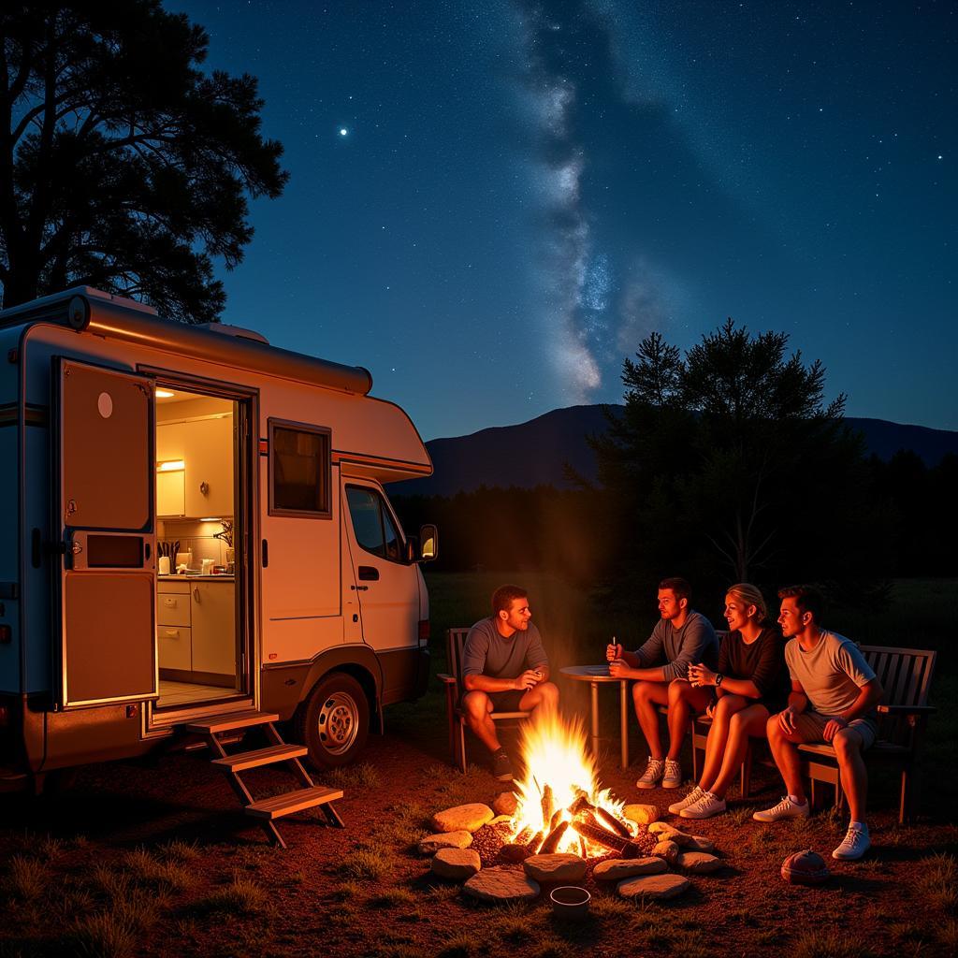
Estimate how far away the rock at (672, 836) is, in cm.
479.7
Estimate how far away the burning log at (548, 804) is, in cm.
503.5
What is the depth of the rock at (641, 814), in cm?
521.1
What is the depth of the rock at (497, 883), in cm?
428.1
